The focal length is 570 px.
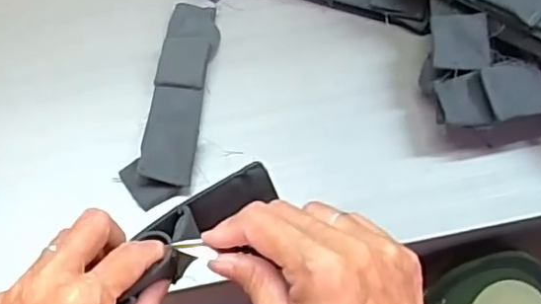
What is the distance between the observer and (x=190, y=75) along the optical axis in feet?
1.71

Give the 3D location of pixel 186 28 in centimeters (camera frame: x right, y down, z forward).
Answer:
(-8.4, -12.2, 55.1)

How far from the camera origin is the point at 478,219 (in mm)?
499

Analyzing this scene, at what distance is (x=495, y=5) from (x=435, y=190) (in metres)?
0.16

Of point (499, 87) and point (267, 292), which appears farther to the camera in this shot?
point (499, 87)

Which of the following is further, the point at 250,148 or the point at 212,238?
the point at 250,148

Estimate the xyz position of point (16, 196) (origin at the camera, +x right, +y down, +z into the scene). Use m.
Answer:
(-0.225, 0.040, 0.484)

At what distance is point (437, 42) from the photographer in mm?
521

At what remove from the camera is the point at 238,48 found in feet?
1.84

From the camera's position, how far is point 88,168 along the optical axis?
0.50 metres

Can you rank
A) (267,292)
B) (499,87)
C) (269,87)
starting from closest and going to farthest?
(267,292)
(499,87)
(269,87)

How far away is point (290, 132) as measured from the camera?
1.755 feet

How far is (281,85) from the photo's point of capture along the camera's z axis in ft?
1.83

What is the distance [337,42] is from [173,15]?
164mm

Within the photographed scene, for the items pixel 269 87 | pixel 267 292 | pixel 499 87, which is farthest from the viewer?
pixel 269 87

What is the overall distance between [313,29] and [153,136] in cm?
20.2

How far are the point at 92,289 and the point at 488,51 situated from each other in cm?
38.4

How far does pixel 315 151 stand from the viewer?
0.53 meters

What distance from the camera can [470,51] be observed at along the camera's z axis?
507mm

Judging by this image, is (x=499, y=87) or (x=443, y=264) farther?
(x=443, y=264)

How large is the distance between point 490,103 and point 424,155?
0.225 feet

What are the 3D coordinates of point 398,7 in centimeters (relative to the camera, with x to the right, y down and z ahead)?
(12.0, -14.1, 57.2)

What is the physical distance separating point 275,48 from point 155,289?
0.31 metres
